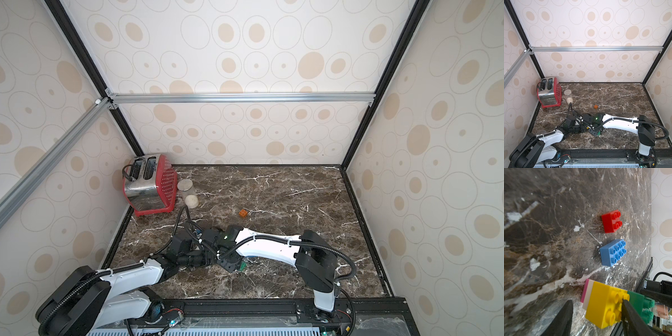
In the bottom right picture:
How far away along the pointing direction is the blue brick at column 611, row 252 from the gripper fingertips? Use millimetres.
78 millimeters
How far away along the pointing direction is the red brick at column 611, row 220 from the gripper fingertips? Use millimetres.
103 millimeters
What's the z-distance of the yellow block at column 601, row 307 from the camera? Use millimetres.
82 millimeters
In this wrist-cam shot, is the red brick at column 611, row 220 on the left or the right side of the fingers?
right
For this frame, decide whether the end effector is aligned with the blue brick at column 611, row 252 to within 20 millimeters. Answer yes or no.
no
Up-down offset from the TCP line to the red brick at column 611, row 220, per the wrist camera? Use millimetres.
60 millimeters up
